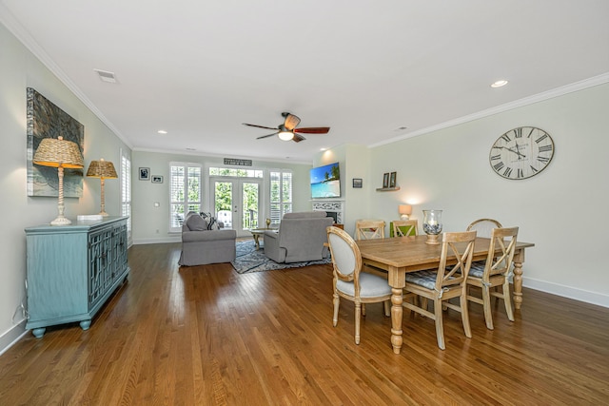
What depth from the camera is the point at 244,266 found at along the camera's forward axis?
470cm

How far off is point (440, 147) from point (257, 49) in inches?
158

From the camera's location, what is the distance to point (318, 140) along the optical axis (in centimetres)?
630

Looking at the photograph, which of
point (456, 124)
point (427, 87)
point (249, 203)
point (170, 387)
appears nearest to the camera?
point (170, 387)

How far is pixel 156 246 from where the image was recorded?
6773mm

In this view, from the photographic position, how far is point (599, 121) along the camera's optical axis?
3.09 meters

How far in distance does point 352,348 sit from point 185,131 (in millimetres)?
5346

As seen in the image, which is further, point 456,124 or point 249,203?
point 249,203

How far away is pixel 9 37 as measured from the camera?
2.14m

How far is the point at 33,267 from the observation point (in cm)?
224

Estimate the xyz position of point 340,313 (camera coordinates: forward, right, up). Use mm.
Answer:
(2842, 400, -1237)

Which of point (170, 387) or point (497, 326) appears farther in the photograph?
point (497, 326)

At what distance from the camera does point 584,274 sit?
320 cm

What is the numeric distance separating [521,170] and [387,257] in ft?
10.2

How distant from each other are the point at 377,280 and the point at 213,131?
4708 millimetres

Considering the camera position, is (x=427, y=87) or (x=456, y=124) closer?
(x=427, y=87)

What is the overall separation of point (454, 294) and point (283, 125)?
11.1 ft

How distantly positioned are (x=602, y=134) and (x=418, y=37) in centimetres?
275

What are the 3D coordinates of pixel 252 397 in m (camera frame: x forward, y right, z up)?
(1.59, -0.32, -1.22)

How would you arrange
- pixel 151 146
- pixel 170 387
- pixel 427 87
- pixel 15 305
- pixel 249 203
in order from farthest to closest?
1. pixel 249 203
2. pixel 151 146
3. pixel 427 87
4. pixel 15 305
5. pixel 170 387

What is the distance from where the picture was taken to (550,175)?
138 inches

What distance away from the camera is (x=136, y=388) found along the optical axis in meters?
1.66

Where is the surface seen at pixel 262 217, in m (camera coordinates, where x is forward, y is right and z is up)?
(8.90, -1.49, -0.50)
